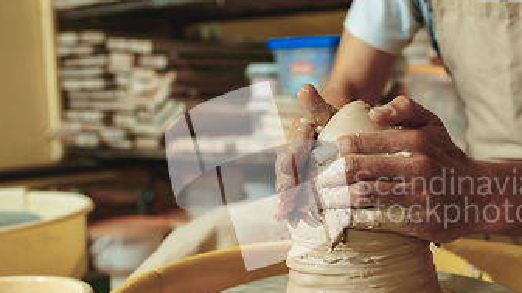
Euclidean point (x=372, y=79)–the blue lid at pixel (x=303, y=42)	0.37 m
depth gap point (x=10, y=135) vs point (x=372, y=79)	0.78 m
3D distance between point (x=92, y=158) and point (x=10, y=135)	0.20 m
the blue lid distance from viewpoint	1.48 m
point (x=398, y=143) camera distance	0.74 m
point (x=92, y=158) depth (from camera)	1.98 m
